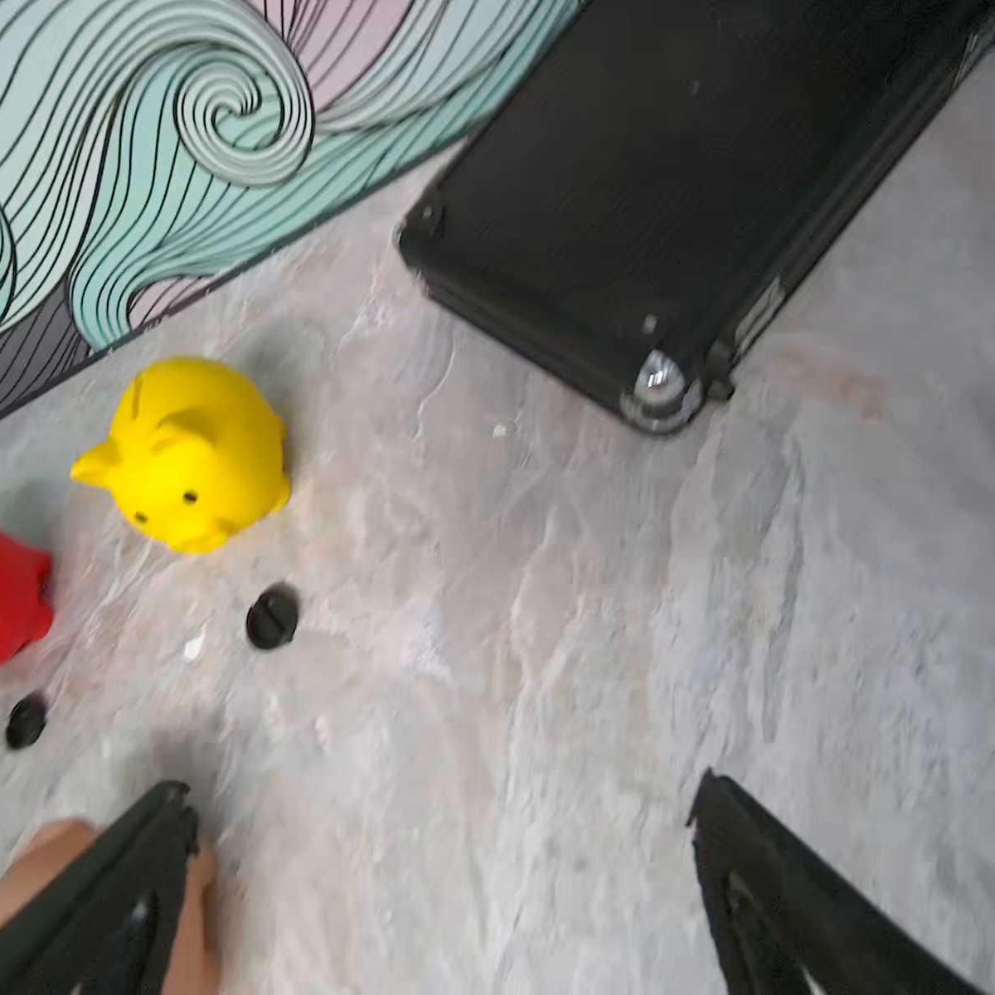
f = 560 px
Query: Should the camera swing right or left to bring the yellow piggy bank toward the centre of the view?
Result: Left
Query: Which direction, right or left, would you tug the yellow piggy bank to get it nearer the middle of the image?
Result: Right
